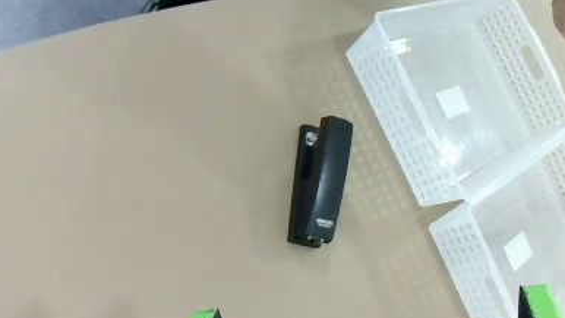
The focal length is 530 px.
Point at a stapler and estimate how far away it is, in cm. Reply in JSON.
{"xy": [321, 180], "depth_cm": 46.1}
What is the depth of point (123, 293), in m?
0.386
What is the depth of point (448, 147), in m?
0.623
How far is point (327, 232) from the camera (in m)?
0.459
